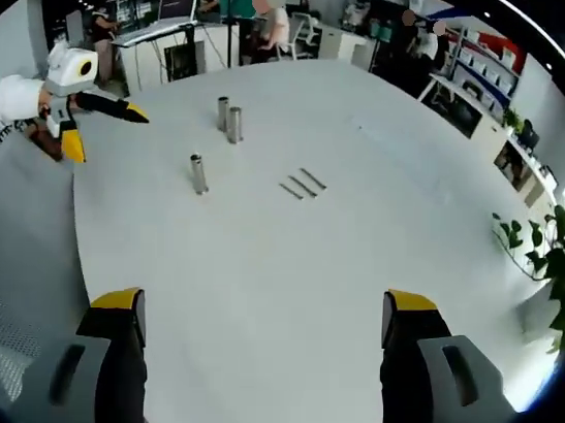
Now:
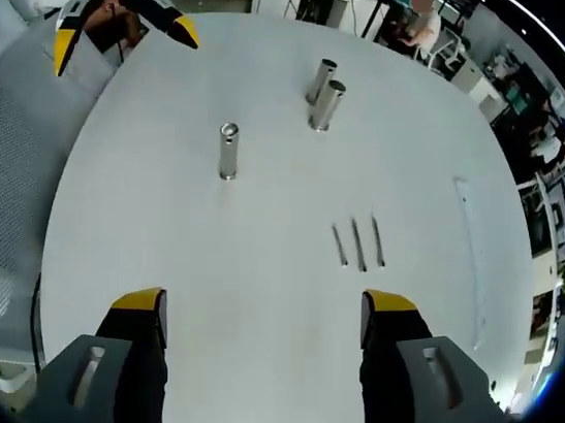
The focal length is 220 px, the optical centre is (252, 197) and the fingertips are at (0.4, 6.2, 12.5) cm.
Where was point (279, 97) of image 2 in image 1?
[198, 136]
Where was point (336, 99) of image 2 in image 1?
[238, 118]
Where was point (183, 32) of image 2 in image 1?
[135, 114]
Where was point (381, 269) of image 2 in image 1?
[325, 191]
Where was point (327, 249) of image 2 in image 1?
[284, 196]
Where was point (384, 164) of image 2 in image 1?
[291, 138]
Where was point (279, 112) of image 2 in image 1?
[205, 144]
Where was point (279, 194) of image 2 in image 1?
[239, 185]
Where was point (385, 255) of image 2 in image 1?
[322, 182]
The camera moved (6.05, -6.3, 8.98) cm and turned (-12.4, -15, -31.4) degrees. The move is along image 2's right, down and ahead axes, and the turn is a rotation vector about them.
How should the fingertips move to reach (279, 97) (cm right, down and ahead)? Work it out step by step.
Same point in image 1: (198, 136)
Lens distortion: too large to triangulate
Estimated depth ≈ 26.1 cm
Right of the camera ≈ 3.5 cm
Down from the camera ≈ -12.8 cm
Offset = (right, down, depth) − fingertips = (3.5, -12.8, 26.1) − (0.4, 6.2, 12.5) = (3.1, -19.0, 13.6) cm
Is that point where the fingertips would close? no
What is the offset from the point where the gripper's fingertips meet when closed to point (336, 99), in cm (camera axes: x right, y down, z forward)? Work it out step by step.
Same point in image 1: (238, 118)
Lens distortion: too large to triangulate
Estimated depth ≈ 20.0 cm
Right of the camera ≈ 8.7 cm
Down from the camera ≈ -10.1 cm
Offset = (right, down, depth) − fingertips = (8.7, -10.1, 20.0) − (0.4, 6.2, 12.5) = (8.3, -16.3, 7.5) cm
Is that point where the fingertips would close? no
